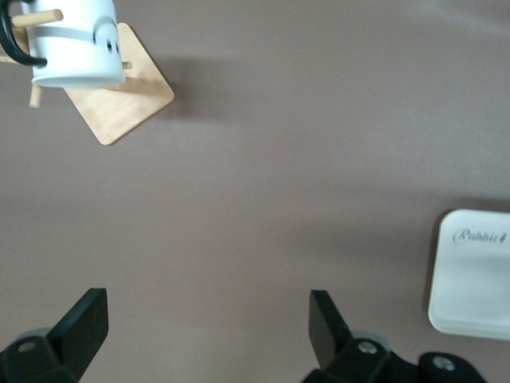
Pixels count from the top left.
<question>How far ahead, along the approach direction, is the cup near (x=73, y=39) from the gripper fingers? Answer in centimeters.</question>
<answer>Along where the gripper points, the separation between its tips and the cup near (x=73, y=39) is 17.1 centimeters.</answer>
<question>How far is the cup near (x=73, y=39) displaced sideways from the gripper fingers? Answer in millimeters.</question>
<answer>To line the gripper up with the cup near (x=73, y=39), it needs to move 137 millimeters to the left.</answer>
